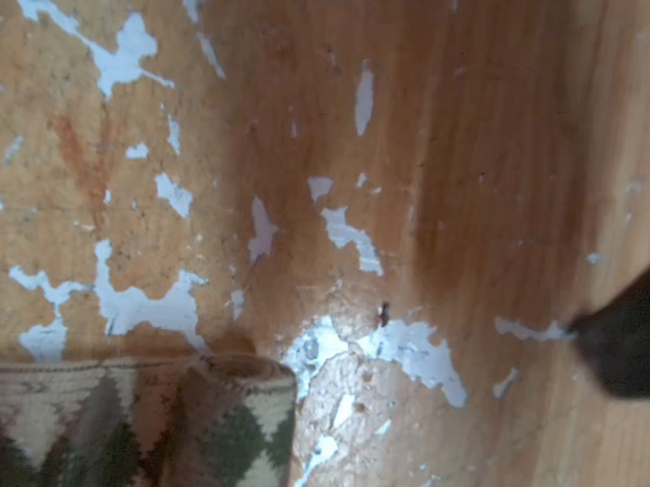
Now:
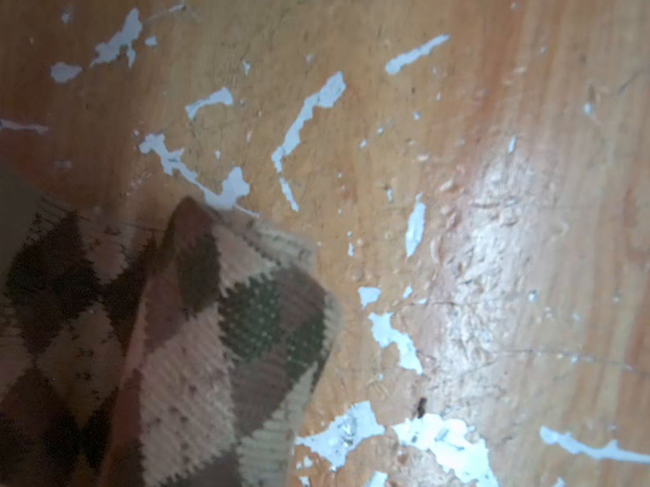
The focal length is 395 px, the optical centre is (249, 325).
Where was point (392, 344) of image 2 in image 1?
[350, 243]
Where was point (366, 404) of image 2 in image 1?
[326, 319]
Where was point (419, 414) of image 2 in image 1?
[382, 322]
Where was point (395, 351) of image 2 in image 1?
[353, 252]
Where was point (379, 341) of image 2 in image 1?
[336, 241]
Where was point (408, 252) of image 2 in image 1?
[358, 132]
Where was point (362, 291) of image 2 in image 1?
[312, 182]
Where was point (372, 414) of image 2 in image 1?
[334, 330]
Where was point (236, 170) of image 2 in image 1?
[135, 19]
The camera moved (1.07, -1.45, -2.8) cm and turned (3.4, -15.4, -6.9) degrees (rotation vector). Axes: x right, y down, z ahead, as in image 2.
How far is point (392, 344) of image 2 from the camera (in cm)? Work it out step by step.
Same point in image 1: (350, 243)
Lens distortion: small
With the camera's turn undone = (350, 243) rotated by (-3.4, 15.4, 6.9) degrees = (482, 280)
Shift in x = 482 - 392 = 90 px
Pixels from centre = 482 - 249 = 233 px
Depth = (focal length · move right - pixels from centre · move ahead) / shift = (395 · 1.07 - 233 · (-2.8)) / 90 = (422.65 - (-652.4)) / 90 = 1075.05 / 90 = 11.9 cm
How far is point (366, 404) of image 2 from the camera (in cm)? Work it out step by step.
Same point in image 1: (326, 319)
Lens distortion: small
With the camera's turn undone = (326, 319) rotated by (-3.4, 15.4, 6.9) degrees = (444, 360)
Shift in x = 444 - 366 = 78 px
Pixels from centre = 444 - 249 = 195 px
Depth = (focal length · move right - pixels from centre · move ahead) / shift = (395 · 1.07 - 195 · (-2.8)) / 78 = (422.65 - (-546)) / 78 = 968.65 / 78 = 12.4 cm
